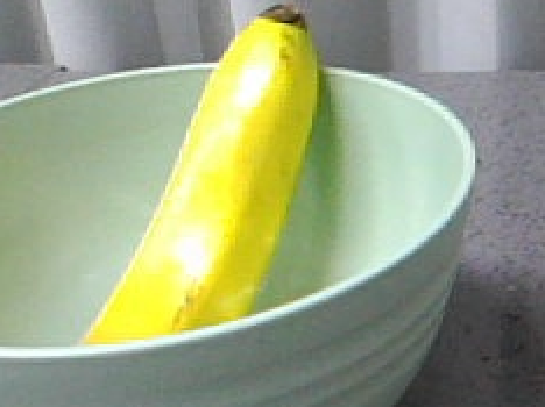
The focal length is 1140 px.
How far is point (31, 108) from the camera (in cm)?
41.8
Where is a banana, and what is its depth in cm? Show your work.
Location: (203, 259)
Endpoints: (176, 168), (285, 220)
Apparent size = √((285 - 176)² + (220 - 168)²) = 121 px
True size ≈ 4.2 cm
Distance = focal length × true size / apparent size = 1140 × 4.2 / 121 = 39.6 cm
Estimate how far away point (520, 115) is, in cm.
60.6
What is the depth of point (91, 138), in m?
0.427
